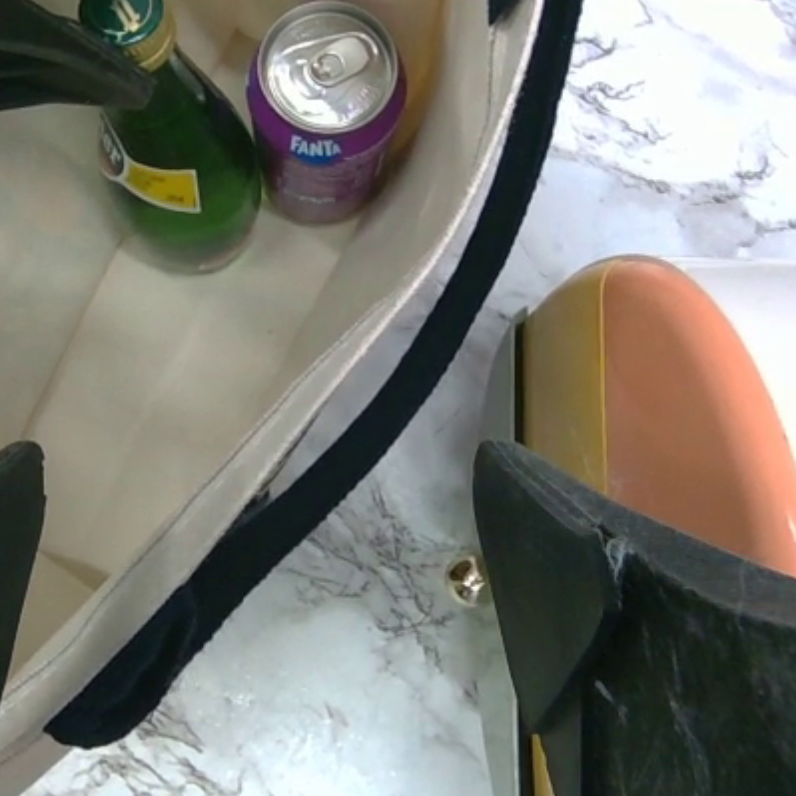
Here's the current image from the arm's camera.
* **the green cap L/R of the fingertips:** left
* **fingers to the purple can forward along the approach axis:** 19.4cm
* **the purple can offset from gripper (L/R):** 2.1cm right
